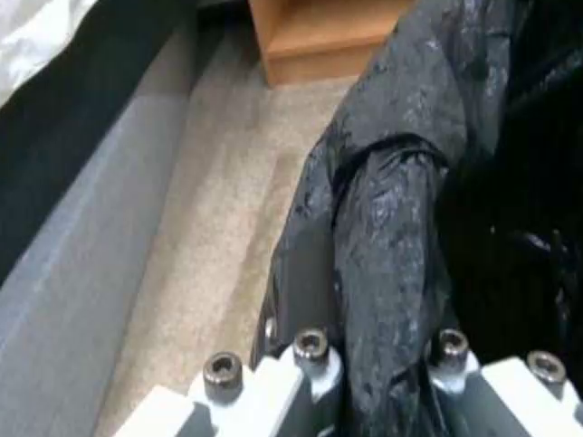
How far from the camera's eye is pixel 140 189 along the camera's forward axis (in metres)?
0.74

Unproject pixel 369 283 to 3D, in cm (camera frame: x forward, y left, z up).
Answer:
(10.0, -1.8, -1.1)

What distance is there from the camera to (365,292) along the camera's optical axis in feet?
0.33

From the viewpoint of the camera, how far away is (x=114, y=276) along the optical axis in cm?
63.8

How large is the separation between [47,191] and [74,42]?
149 millimetres

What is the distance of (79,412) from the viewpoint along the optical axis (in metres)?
0.54

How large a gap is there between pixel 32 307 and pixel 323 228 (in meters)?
0.47

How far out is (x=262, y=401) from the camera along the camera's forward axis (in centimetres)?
8.2

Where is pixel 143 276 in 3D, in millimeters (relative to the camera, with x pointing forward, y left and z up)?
(727, 242, -72)

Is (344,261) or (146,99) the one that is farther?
(146,99)

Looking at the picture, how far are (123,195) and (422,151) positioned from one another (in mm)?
637

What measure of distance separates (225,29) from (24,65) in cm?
84.2

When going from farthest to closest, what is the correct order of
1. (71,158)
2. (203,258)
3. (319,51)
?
(319,51)
(203,258)
(71,158)

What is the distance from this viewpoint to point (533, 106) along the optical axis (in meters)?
0.16

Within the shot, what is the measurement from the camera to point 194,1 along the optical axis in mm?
906

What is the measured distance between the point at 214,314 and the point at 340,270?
0.57 m

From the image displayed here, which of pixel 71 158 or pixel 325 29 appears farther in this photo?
pixel 325 29

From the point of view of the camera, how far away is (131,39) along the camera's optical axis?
701 millimetres

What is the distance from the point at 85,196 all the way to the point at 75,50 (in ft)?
0.47

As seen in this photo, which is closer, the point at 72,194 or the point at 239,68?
the point at 72,194

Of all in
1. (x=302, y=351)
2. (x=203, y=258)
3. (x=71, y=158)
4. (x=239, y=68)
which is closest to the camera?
(x=302, y=351)

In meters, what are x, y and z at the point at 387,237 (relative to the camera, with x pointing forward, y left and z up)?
(0.103, -0.023, -0.003)

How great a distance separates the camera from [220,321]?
646mm
